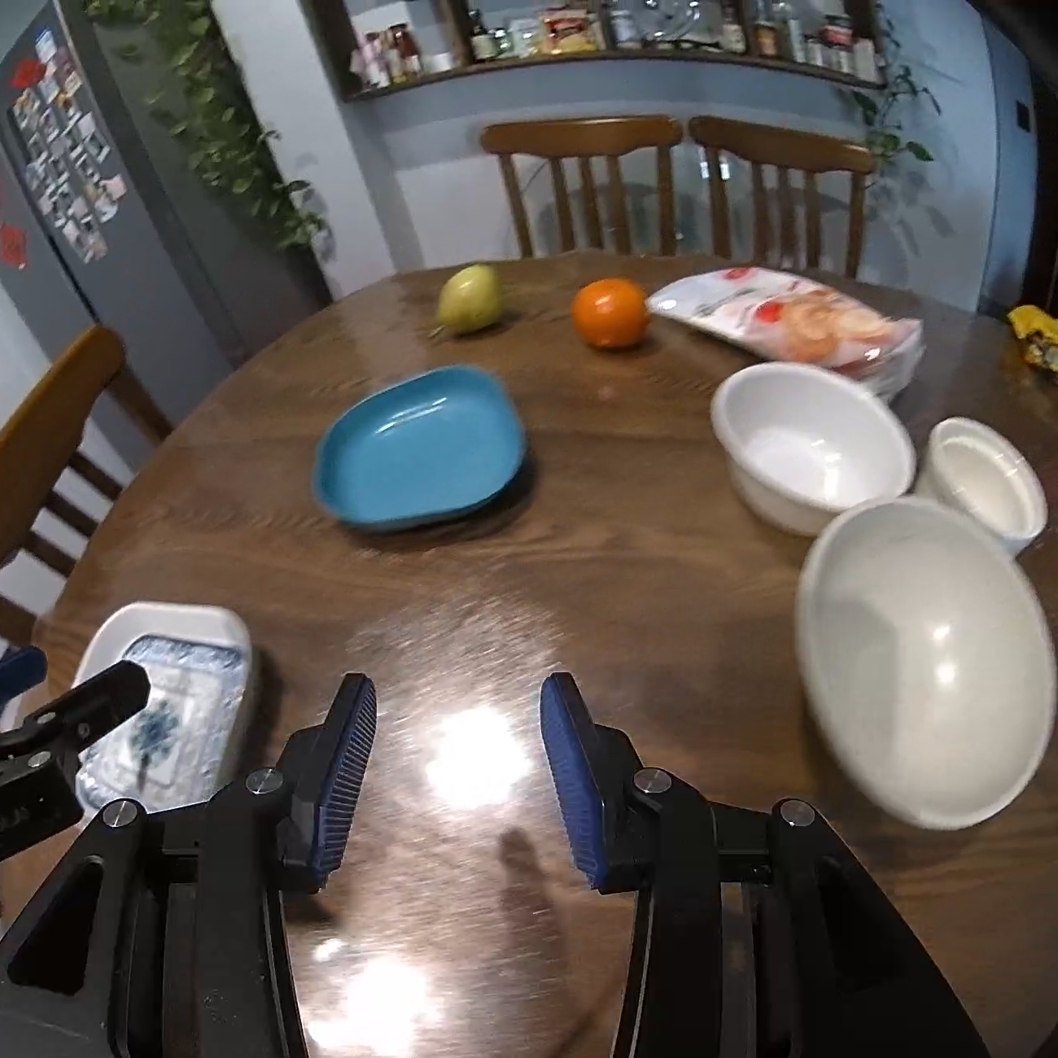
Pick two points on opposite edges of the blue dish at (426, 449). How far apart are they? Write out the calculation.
Actual size ≈ 13.3 cm
Edges: (313, 487), (517, 419)
Size in pixels = √((517 − 313)² + (487 − 419)²) = 215 px
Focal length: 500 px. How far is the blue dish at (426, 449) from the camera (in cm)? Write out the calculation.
Distance = focal length × actual size ÷ size in pixels = 500 × 13.3 ÷ 215 = 30.9 cm
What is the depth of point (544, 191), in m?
0.999
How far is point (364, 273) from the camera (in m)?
1.229
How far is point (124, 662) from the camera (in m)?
0.145
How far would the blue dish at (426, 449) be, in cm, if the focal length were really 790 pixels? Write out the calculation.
Distance = focal length × actual size ÷ size in pixels = 790 × 13.3 ÷ 215 = 48.9 cm
